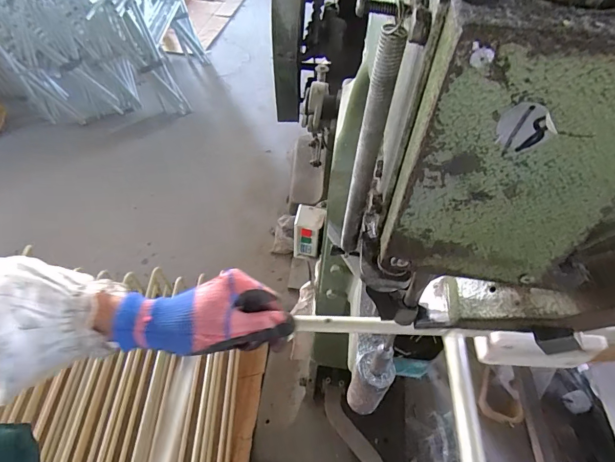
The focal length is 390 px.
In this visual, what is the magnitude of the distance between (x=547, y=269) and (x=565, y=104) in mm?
91

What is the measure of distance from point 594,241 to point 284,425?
1130 millimetres

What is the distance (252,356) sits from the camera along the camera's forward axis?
4.163 ft

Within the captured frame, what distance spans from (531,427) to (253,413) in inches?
33.80

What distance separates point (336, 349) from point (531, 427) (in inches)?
26.49

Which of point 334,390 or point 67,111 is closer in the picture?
point 334,390

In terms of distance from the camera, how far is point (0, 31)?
83.60 inches

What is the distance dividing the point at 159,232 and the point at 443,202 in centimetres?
205.0

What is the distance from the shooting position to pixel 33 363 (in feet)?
1.026

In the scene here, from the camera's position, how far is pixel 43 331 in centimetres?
31.1

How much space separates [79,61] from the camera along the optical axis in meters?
2.106

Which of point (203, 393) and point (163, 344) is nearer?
point (163, 344)

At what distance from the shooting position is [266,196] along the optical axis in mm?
1871

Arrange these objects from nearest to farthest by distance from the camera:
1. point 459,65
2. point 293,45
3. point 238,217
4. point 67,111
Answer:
point 459,65, point 293,45, point 238,217, point 67,111

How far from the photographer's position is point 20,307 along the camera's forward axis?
30.3cm

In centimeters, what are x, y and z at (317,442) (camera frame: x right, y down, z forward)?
(2.9, 61.7, 112.4)

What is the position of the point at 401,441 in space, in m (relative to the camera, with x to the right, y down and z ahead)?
(0.277, 0.619, 1.134)

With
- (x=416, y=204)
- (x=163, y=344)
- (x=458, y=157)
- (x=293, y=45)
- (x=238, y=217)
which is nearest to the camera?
(x=458, y=157)

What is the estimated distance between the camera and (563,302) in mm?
212

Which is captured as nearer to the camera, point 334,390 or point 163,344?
point 163,344

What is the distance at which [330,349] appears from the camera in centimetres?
111.5

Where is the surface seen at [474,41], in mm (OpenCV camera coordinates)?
(48, -54, 110)

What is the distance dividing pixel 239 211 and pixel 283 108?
76.4 centimetres
